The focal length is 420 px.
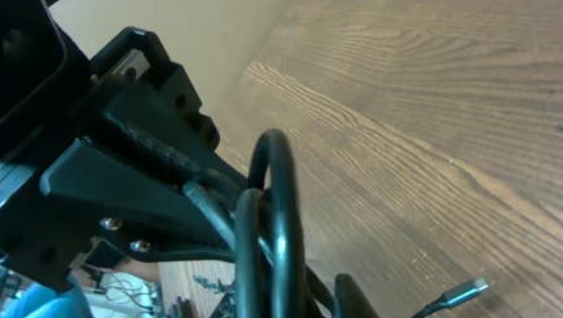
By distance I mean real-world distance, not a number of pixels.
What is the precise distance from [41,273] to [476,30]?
43.2cm

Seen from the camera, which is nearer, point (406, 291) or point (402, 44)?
point (406, 291)

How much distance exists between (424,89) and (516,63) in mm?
100

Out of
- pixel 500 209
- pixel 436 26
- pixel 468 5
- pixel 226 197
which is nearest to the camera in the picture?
pixel 226 197

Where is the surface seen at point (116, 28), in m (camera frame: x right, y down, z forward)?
(-0.335, -0.265, 0.857)

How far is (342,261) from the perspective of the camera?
421 mm

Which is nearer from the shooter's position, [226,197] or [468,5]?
[226,197]

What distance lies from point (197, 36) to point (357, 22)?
0.41m

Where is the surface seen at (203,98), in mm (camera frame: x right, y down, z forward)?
(-176, -138, 959)

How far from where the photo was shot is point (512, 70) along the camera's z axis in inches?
14.28

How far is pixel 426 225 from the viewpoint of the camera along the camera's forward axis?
1.180 ft

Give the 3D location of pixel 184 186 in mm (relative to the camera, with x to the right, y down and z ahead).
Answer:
(-32, 9, 141)

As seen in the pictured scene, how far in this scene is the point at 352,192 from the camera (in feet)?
1.50

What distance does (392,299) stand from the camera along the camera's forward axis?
352 mm

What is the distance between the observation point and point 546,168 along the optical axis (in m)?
0.30

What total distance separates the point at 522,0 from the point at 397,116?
168 mm

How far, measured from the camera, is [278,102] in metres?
0.73

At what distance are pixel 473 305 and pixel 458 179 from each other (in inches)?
4.21

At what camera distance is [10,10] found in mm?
107

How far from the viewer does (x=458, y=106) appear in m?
0.39

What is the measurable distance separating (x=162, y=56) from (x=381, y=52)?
42.0cm

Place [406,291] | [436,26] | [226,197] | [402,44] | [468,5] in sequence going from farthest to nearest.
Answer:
[402,44] → [436,26] → [468,5] → [406,291] → [226,197]

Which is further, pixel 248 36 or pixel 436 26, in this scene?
pixel 248 36
